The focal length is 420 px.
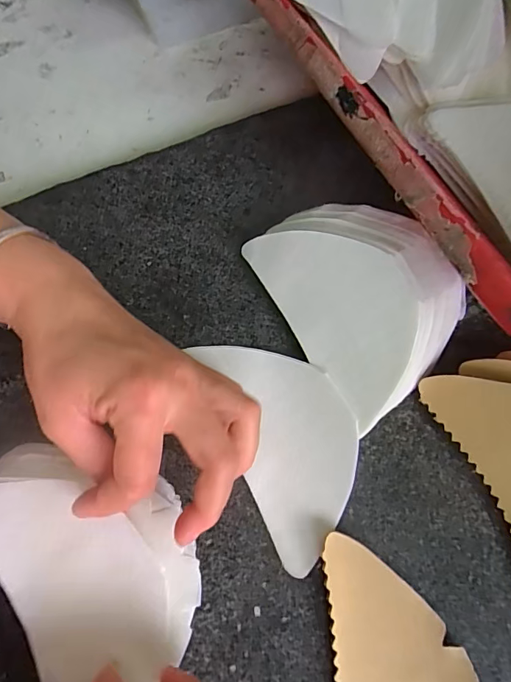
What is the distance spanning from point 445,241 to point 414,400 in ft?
0.326

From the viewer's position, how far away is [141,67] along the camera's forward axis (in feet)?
1.308

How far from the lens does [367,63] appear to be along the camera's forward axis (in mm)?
324

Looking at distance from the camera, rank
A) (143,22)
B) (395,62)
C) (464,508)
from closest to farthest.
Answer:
(464,508), (395,62), (143,22)

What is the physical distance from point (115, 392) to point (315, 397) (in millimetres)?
123

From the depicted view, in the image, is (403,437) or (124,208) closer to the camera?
(403,437)

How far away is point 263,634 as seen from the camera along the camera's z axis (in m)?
0.228

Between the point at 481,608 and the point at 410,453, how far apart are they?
3.45 inches

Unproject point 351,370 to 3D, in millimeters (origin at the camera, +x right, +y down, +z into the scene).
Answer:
(59, 18, 259)

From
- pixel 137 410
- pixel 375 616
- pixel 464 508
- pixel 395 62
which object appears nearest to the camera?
pixel 137 410

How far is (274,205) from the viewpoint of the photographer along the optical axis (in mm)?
326

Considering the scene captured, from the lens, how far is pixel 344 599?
0.225 meters

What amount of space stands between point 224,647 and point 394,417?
0.161 metres

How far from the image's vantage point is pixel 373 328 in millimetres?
260

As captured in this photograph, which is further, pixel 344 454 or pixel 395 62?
pixel 395 62

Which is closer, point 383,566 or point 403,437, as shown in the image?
point 383,566

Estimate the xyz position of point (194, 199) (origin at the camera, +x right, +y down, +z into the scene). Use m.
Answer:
(-0.047, -0.109, 0.328)

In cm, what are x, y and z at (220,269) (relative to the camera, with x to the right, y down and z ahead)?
(-2.5, -5.2, 30.7)

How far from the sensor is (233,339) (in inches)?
11.30

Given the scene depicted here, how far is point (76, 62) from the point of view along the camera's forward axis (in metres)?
0.406

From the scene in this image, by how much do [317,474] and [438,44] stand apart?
12.18 inches

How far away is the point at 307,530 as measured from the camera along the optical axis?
244mm
